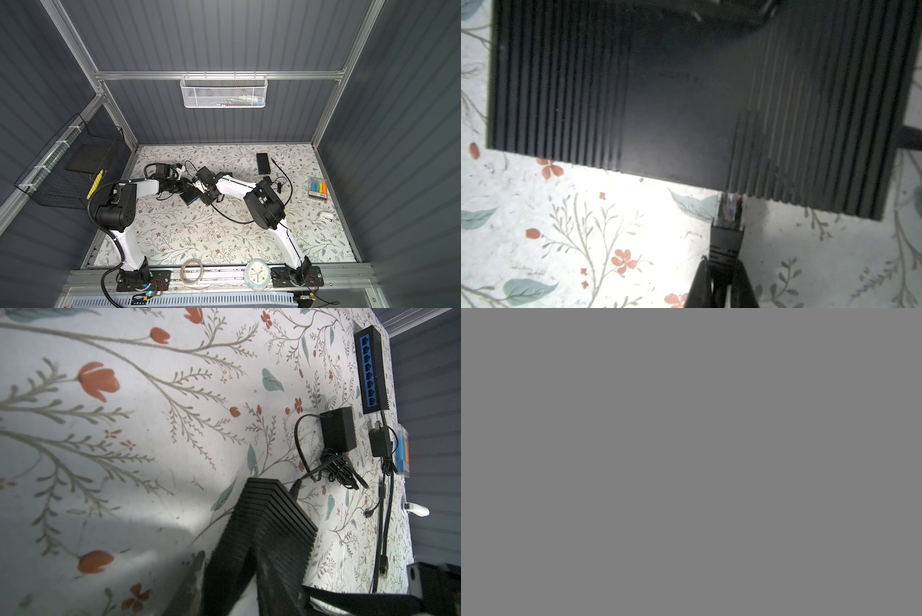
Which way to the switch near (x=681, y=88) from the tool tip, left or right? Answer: left
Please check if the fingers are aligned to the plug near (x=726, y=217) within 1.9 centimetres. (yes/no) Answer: no
